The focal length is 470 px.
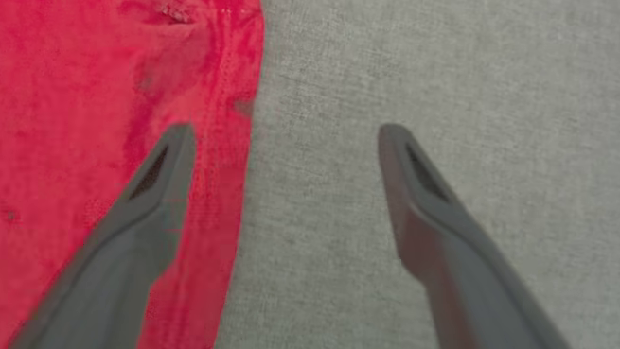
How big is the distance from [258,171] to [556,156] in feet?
0.434

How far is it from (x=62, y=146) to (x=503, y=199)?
171 mm

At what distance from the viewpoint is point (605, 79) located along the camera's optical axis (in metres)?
0.226

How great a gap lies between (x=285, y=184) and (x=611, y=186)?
150 mm

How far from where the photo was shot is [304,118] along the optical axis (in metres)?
0.179

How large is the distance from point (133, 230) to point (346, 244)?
11.3 cm

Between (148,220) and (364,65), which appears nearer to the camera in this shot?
(148,220)

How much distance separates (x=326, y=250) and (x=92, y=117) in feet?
0.312

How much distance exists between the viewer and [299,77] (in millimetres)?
180

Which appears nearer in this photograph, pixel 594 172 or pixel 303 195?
pixel 303 195

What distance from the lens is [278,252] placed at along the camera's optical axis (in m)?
0.172

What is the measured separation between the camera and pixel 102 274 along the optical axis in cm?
6.9

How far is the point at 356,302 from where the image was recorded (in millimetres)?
179

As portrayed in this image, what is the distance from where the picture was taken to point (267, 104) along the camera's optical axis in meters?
0.176

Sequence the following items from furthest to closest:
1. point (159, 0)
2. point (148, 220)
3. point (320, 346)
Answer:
point (320, 346), point (159, 0), point (148, 220)

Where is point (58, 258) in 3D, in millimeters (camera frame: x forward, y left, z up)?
(148, 81, -27)

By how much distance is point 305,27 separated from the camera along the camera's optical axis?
0.603 ft

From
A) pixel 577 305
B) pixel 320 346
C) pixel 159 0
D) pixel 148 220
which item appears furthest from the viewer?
pixel 577 305

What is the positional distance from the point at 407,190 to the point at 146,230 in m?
0.047

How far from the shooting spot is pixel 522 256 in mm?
200

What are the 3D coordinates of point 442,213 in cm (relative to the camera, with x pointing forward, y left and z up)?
(8.4, -2.3, -0.6)

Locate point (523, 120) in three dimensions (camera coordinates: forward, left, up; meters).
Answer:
(0.208, -0.094, 0.024)

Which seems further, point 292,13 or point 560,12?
point 560,12
